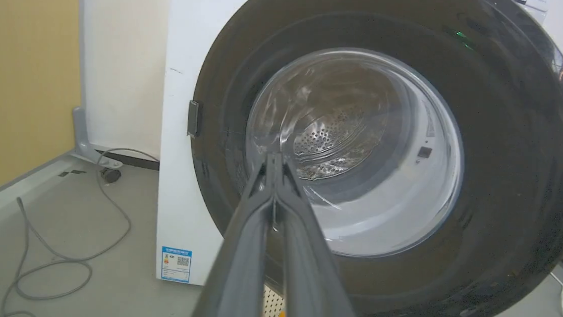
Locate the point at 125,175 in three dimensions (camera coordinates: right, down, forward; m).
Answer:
(-0.663, 0.075, 1.037)

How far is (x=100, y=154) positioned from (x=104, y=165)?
7.2cm

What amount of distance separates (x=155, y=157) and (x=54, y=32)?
0.564m

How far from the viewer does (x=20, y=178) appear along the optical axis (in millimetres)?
772

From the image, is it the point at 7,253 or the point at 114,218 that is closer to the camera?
the point at 7,253

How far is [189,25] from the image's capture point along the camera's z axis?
381mm

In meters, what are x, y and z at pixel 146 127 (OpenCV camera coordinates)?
(-0.574, -0.130, 1.027)

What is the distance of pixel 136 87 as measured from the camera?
95.4 cm

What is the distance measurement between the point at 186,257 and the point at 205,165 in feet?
0.957

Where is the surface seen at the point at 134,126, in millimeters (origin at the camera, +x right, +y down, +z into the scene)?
(-625, -133, 1027)

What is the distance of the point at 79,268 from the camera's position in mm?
644

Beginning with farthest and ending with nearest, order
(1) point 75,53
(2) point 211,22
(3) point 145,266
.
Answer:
(1) point 75,53, (3) point 145,266, (2) point 211,22

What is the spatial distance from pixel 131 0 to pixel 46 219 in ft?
2.580

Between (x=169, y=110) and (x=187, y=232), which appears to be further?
(x=187, y=232)

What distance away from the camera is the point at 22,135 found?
2.430ft

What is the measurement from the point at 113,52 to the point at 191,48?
73.2 cm

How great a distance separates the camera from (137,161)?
1.093 metres

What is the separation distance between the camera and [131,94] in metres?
0.965

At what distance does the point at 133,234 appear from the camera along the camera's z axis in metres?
0.779

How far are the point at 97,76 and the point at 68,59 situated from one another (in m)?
0.114

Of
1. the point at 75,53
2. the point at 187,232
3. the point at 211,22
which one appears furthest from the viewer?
the point at 75,53

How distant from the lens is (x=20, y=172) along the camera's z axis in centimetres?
76.3

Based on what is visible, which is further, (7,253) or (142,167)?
(142,167)
